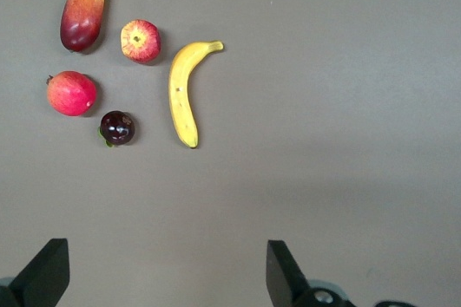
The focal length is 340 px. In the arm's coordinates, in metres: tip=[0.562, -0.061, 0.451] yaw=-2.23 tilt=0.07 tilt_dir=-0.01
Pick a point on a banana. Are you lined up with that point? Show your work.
Banana: at (184, 92)
Spot straight below the gripper: (194, 155)
Gap right in the picture ≈ -0.013 m
Gap up in the picture ≈ 0.114 m
Picture right, in the arm's axes = (cos(yaw), sin(yaw)) = (cos(-2.23), sin(-2.23)) = (-0.612, -0.790)
Picture up, in the arm's axes = (-sin(yaw), cos(yaw)) = (0.790, -0.612)
Move = gap right × picture right + gap up × picture up = -0.013 × (-0.612, -0.790) + 0.114 × (0.790, -0.612) = (0.098, -0.059) m
Goal = tip + move = (0.562, -0.061) + (0.098, -0.059) = (0.660, -0.120) m
Distance to move = √(0.098² + (-0.059)²) = 0.114 m
Lined up (within 0.02 m)? 0.114 ≥ 0.02, so no
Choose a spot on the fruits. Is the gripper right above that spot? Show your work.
Fruits: at (117, 127)
Spot straight below the gripper: (194, 155)
Gap right in the picture ≈ -0.128 m
Gap up in the picture ≈ 0.055 m
Picture right, in the arm's axes = (cos(yaw), sin(yaw)) = (cos(-2.23), sin(-2.23)) = (-0.612, -0.790)
Picture up, in the arm's axes = (-sin(yaw), cos(yaw)) = (0.790, -0.612)
Move = gap right × picture right + gap up × picture up = -0.128 × (-0.612, -0.790) + 0.055 × (0.790, -0.612) = (0.122, 0.067) m
Goal = tip + move = (0.562, -0.061) + (0.122, 0.067) = (0.684, 0.006) m
Distance to move = √(0.122² + 0.067²) = 0.139 m
Lined up (within 0.02 m)? 0.139 ≥ 0.02, so no
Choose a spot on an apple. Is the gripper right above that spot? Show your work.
Apple: at (141, 41)
Spot straight below the gripper: (194, 155)
Gap right in the picture ≈ -0.081 m
Gap up in the picture ≈ 0.196 m
Picture right, in the arm's axes = (cos(yaw), sin(yaw)) = (cos(-2.23), sin(-2.23)) = (-0.612, -0.790)
Picture up, in the arm's axes = (-sin(yaw), cos(yaw)) = (0.790, -0.612)
Move = gap right × picture right + gap up × picture up = -0.081 × (-0.612, -0.790) + 0.196 × (0.790, -0.612) = (0.204, -0.056) m
Goal = tip + move = (0.562, -0.061) + (0.204, -0.056) = (0.766, -0.117) m
Distance to move = √(0.204² + (-0.056)²) = 0.212 m
Lined up (within 0.02 m)? 0.212 ≥ 0.02, so no
